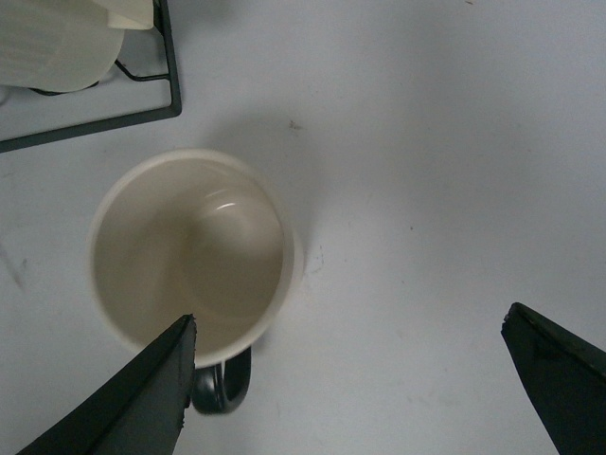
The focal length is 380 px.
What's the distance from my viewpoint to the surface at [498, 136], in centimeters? 24.5 cm.
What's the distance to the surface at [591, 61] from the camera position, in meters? 0.246 m.
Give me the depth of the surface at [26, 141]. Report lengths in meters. 0.276 m.
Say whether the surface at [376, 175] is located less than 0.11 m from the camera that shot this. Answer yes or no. No.
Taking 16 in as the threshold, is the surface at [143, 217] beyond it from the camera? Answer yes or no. No.
